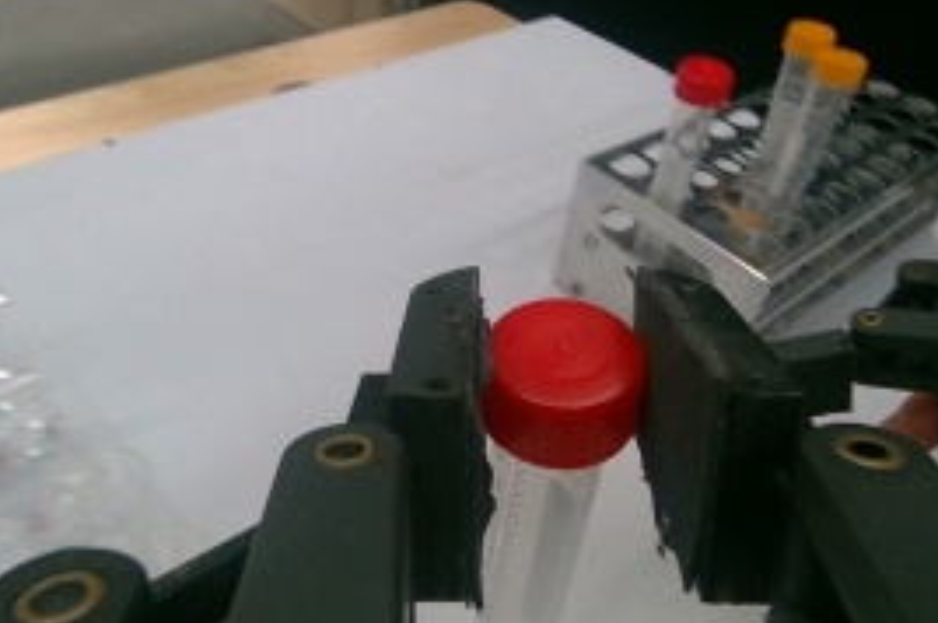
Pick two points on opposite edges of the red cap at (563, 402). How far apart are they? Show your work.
True span ≈ 2.3 cm
Endpoints: (563, 299), (563, 467)
Span in the image = 467 − 299 = 168 px
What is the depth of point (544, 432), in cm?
9.4
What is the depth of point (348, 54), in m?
0.599
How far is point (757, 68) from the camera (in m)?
1.033
